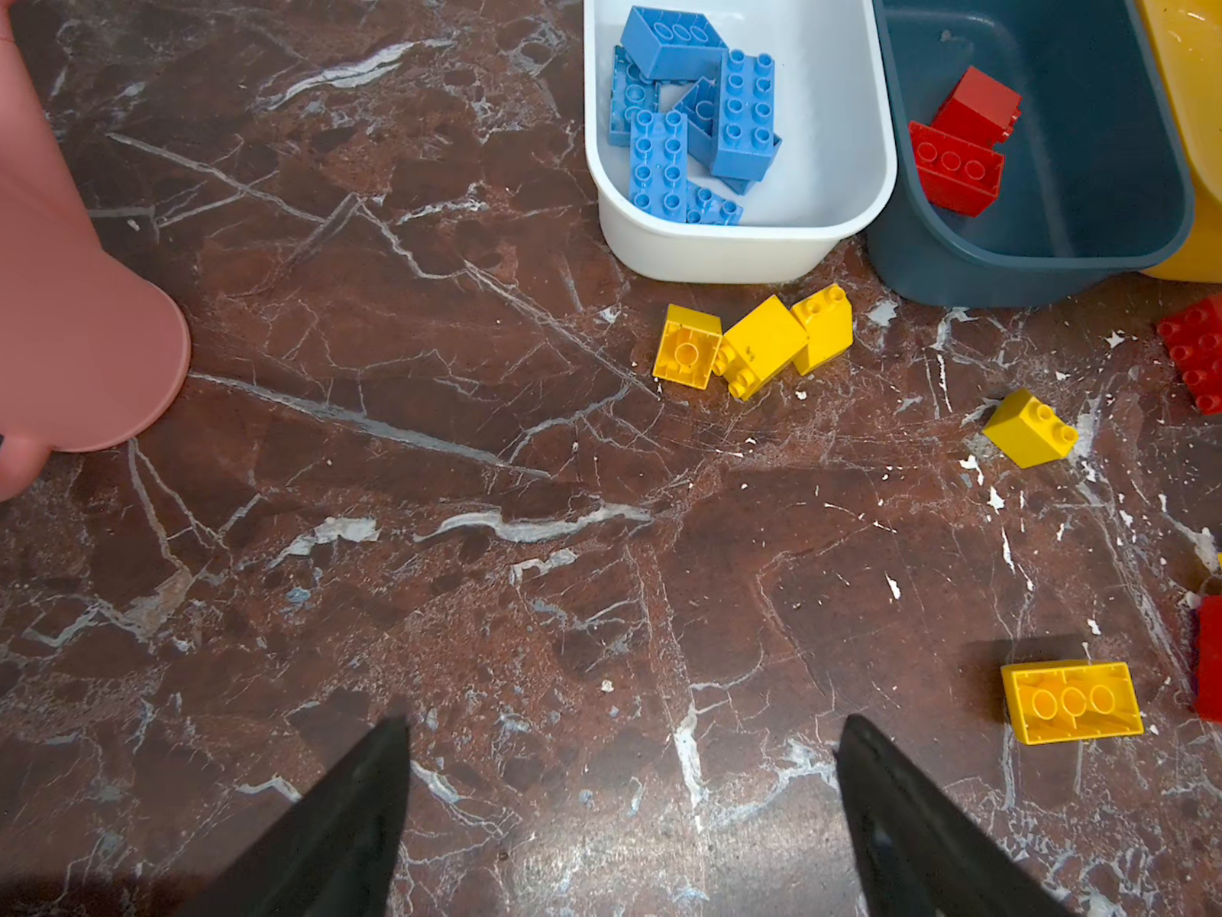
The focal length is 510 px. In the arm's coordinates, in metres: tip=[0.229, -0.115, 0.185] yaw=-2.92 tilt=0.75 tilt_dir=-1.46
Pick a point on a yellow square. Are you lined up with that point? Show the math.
Yellow square: pixel (826, 316)
Spot straight below the gripper: (589, 658)
Error right in the image ≈ 0.129 m
Error up in the image ≈ 0.169 m
Image right, in the arm's axes = (cos(yaw), sin(yaw)) = (cos(-2.92), sin(-2.92)) = (-0.976, -0.220)
Image up, in the arm's axes = (-sin(yaw), cos(yaw)) = (0.220, -0.976)
Move = error right × image right + error up × image up = 0.129 × (-0.976, -0.220) + 0.169 × (0.220, -0.976) = (-0.089, -0.193) m
New position = tip + move = (0.229, -0.115) + (-0.089, -0.193) = (0.140, -0.308) m
Length of the move = √((-0.089)² + (-0.193)²) = 0.213 m
Lined up (within 0.02 m)? 0.213 ≥ 0.02, so no
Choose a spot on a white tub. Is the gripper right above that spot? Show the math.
White tub: pixel (821, 196)
Spot straight below the gripper: (589, 658)
Error right in the image ≈ 0.143 m
Error up in the image ≈ 0.256 m
Image right, in the arm's axes = (cos(yaw), sin(yaw)) = (cos(-2.92), sin(-2.92)) = (-0.976, -0.220)
Image up, in the arm's axes = (-sin(yaw), cos(yaw)) = (0.220, -0.976)
Move = error right × image right + error up × image up = 0.143 × (-0.976, -0.220) + 0.256 × (0.220, -0.976) = (-0.083, -0.281) m
New position = tip + move = (0.229, -0.115) + (-0.083, -0.281) = (0.146, -0.396) m
Length of the move = √((-0.083)² + (-0.281)²) = 0.293 m
Lined up (within 0.02 m)? 0.293 ≥ 0.02, so no
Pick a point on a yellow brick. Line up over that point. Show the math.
Yellow brick: pixel (1025, 428)
Spot straight below the gripper: (589, 658)
Error right in the image ≈ 0.240 m
Error up in the image ≈ 0.112 m
Image right, in the arm's axes = (cos(yaw), sin(yaw)) = (cos(-2.92), sin(-2.92)) = (-0.976, -0.220)
Image up, in the arm's axes = (-sin(yaw), cos(yaw)) = (0.220, -0.976)
Move = error right × image right + error up × image up = 0.240 × (-0.976, -0.220) + 0.112 × (0.220, -0.976) = (-0.210, -0.162) m
New position = tip + move = (0.229, -0.115) + (-0.210, -0.162) = (0.019, -0.277) m
Length of the move = √((-0.210)² + (-0.162)²) = 0.265 m
Lined up to begin with (within 0.02 m)? 0.265 ≥ 0.02, so no
